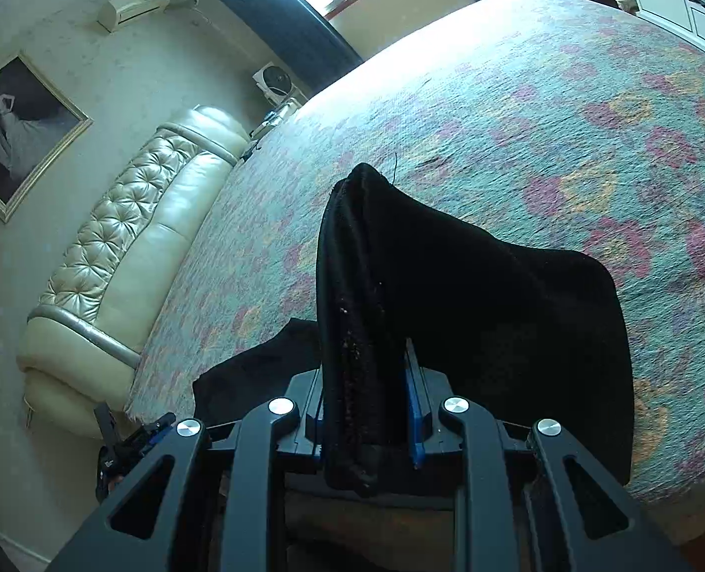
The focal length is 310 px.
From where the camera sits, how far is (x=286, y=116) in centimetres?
199.5

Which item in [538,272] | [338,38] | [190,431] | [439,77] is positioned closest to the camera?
[190,431]

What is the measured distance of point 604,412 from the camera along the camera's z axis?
0.15 metres

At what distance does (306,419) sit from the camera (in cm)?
7.6

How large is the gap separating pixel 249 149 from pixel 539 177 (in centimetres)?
184.6

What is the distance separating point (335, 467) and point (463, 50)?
0.98 metres

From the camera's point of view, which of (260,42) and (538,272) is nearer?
(538,272)

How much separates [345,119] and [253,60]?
107.88 inches

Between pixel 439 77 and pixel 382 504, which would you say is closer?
pixel 382 504

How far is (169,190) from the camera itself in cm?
142.6

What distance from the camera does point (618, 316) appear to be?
175mm

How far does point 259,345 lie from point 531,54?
0.81 m

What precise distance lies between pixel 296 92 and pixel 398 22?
1.26 m

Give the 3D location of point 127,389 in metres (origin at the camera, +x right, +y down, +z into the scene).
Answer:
(-0.973, 0.456, 0.991)

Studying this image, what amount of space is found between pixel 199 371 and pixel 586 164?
0.84 metres

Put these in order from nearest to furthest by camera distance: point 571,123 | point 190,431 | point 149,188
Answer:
1. point 190,431
2. point 571,123
3. point 149,188

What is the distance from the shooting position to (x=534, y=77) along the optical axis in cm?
39.4

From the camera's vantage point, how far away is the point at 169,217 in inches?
53.95

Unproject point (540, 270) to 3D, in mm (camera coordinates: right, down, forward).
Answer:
(159, -11, 223)

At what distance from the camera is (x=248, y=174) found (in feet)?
4.56

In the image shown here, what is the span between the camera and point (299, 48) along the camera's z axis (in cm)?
235.9

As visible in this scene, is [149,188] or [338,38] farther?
[338,38]

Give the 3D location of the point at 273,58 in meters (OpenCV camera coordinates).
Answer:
(-0.889, -2.386, 2.500)
